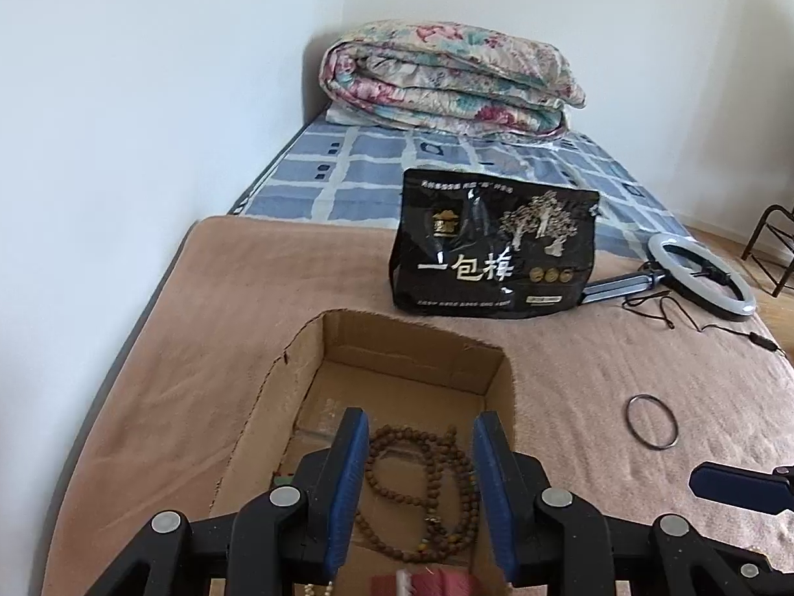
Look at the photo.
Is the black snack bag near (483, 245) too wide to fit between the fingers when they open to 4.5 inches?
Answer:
Yes.
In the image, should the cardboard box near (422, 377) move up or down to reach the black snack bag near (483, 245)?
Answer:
up
